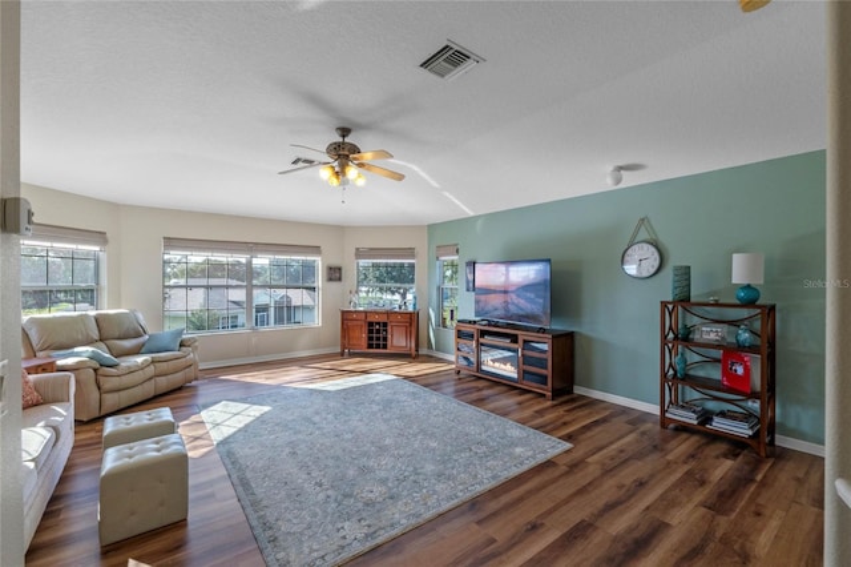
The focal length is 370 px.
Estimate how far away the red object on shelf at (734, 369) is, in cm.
316.8
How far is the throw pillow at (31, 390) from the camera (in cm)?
274.6
